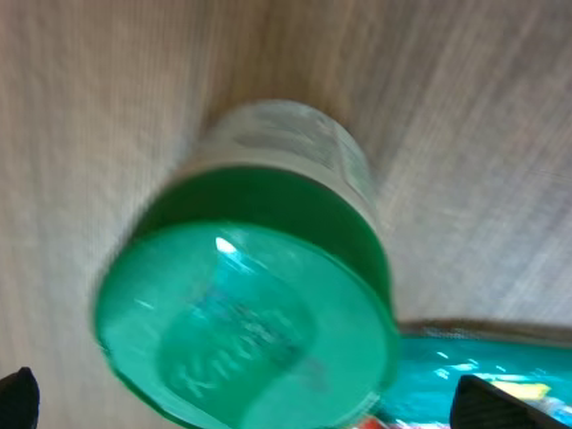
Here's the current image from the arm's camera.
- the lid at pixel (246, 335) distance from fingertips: 0.7 inches.
